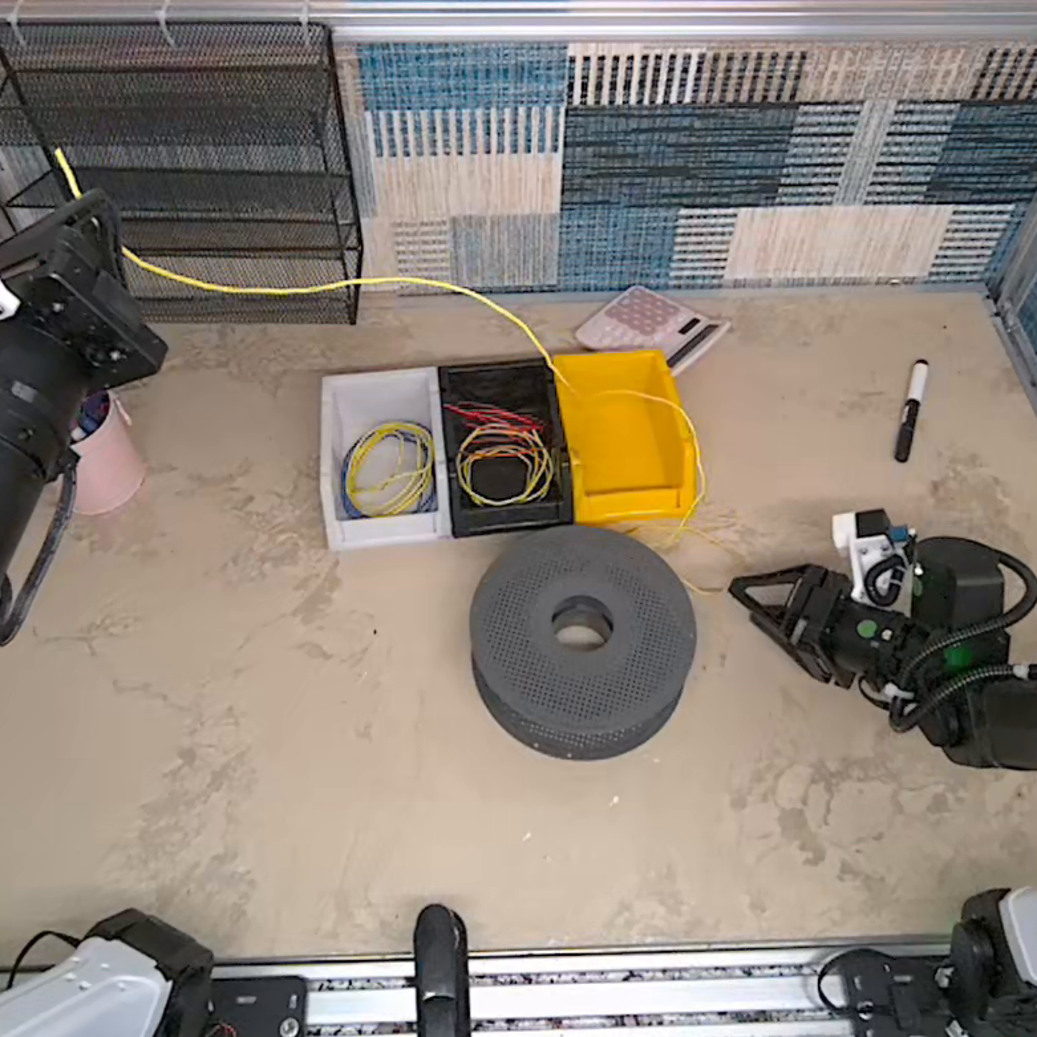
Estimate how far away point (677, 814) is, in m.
0.849
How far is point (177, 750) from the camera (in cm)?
88.0
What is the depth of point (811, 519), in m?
1.031
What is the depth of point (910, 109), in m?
1.099
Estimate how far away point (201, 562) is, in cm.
100.2
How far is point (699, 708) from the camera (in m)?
0.909
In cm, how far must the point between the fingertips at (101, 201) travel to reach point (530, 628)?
54.3
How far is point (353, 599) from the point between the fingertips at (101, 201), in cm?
57.0
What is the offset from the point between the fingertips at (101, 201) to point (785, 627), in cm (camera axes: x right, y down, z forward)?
43.0, 28.4, 33.5
